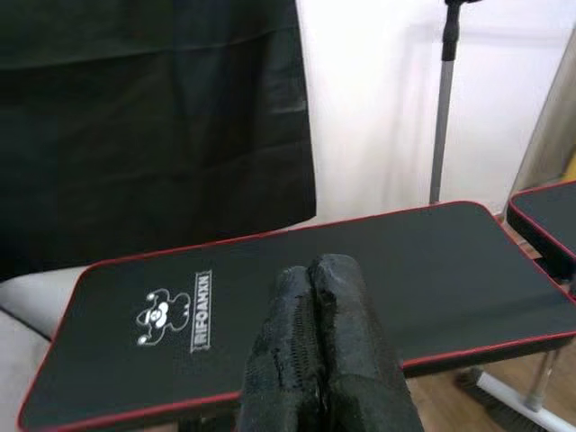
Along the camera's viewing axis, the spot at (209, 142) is 0.628 metres out.
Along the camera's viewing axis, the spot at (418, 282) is 0.507 metres out.
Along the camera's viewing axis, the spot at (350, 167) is 0.860 metres out.
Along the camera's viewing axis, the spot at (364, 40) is 0.700 metres out.
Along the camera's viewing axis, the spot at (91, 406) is 0.408 metres out.
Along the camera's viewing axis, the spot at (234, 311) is 0.489 metres out.
